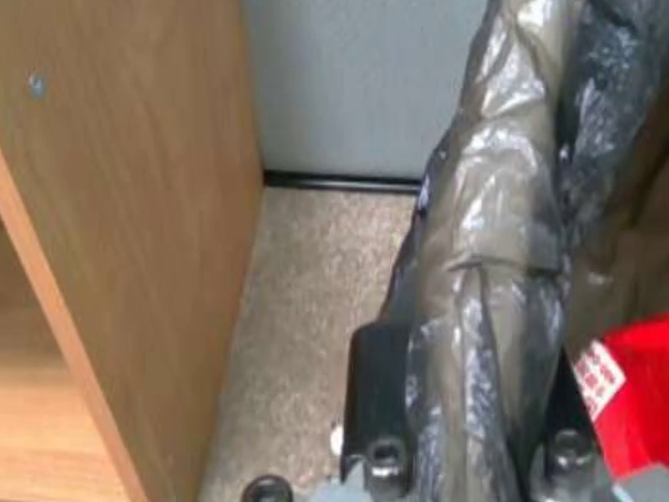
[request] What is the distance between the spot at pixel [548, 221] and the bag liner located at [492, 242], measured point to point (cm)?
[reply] Approx. 1.2cm
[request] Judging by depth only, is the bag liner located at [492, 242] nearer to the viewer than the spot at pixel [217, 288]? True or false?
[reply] True
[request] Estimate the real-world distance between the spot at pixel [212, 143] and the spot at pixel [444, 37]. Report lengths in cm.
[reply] Approx. 21.4cm
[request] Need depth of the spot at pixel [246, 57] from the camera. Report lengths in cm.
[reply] Approx. 58.0cm
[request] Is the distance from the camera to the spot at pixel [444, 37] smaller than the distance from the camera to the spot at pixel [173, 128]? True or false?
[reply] False
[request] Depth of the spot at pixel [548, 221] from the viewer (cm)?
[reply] Approx. 11.1cm
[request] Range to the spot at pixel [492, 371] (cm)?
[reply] Approx. 10.5cm
